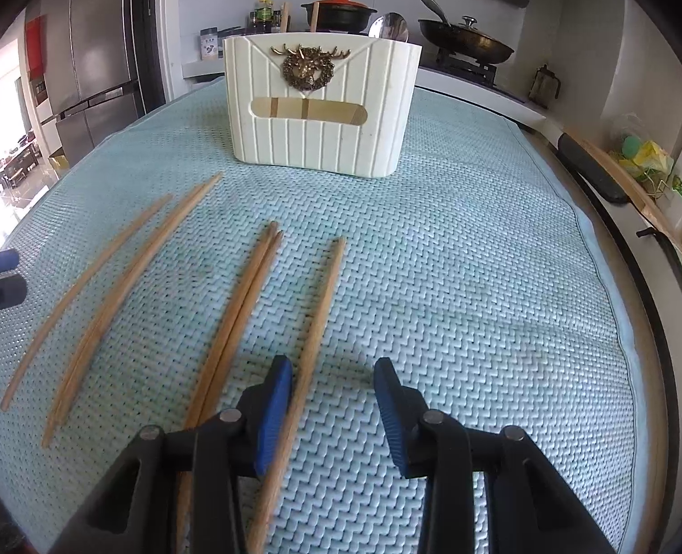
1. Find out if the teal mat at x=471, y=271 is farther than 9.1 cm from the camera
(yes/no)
Yes.
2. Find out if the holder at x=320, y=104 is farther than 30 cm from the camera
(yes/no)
No.
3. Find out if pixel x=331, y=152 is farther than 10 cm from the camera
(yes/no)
Yes.
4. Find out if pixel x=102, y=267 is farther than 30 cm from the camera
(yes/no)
No.
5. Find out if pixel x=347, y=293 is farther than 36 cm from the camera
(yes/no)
No.
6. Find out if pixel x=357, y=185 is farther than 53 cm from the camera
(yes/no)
No.
